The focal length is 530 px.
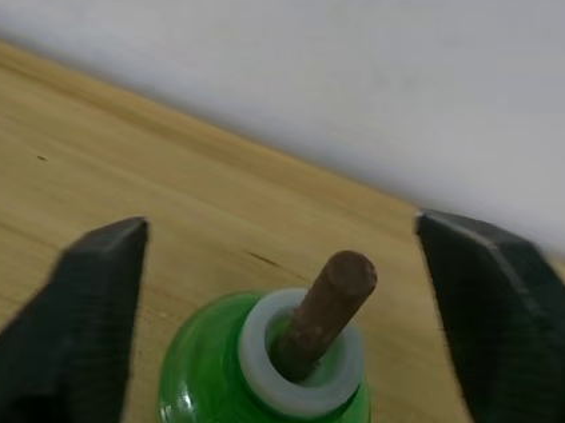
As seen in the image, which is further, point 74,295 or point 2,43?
point 2,43

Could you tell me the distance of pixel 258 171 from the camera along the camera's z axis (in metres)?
0.193

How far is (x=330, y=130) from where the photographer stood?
19.6 centimetres

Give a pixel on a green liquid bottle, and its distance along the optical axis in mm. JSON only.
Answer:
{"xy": [267, 404], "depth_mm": 89}

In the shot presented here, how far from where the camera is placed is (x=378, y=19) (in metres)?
0.169

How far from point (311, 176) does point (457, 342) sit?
0.383ft

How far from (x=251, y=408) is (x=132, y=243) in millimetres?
35

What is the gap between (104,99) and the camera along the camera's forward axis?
0.638 ft

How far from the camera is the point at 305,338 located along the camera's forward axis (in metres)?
0.085

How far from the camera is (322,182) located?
0.653 feet

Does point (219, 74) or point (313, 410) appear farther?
point (219, 74)

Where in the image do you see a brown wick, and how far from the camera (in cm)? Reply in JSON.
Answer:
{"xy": [327, 292], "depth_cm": 8.2}

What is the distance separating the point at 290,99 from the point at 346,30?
33mm

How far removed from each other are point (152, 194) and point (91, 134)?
0.035m

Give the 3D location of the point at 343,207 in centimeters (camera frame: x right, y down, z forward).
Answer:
(2.2, -0.1, 19.4)

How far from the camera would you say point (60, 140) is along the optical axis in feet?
0.571

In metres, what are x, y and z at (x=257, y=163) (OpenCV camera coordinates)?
(-0.010, -0.018, 0.195)

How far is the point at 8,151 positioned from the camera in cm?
16.3

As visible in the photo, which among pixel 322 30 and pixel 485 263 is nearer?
pixel 485 263
